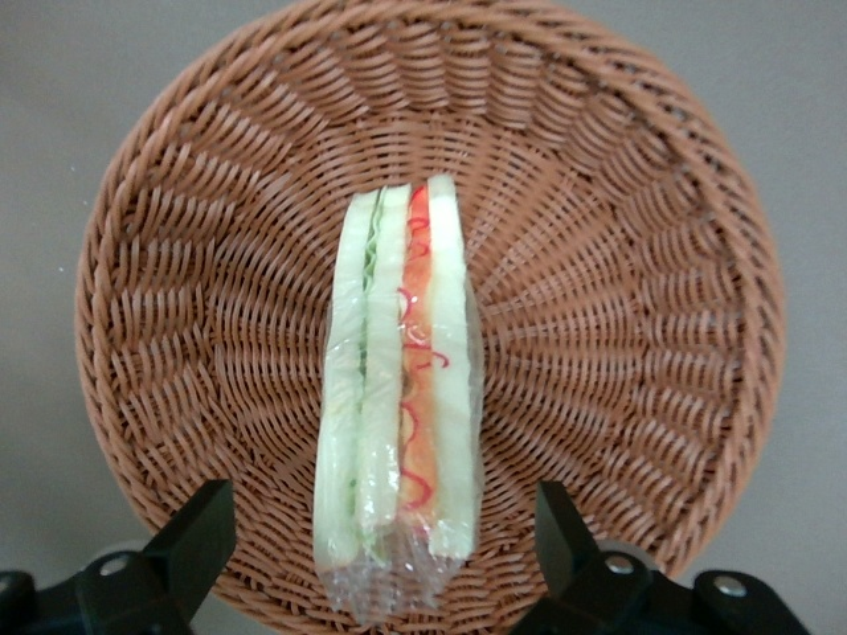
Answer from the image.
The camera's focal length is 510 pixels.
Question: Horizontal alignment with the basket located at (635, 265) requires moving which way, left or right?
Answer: Right.

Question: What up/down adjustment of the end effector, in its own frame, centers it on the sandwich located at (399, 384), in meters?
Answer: 0.03 meters up.

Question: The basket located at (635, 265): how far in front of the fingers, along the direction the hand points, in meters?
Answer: 0.09 meters.

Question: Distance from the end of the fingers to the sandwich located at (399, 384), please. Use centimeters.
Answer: 3 centimeters.

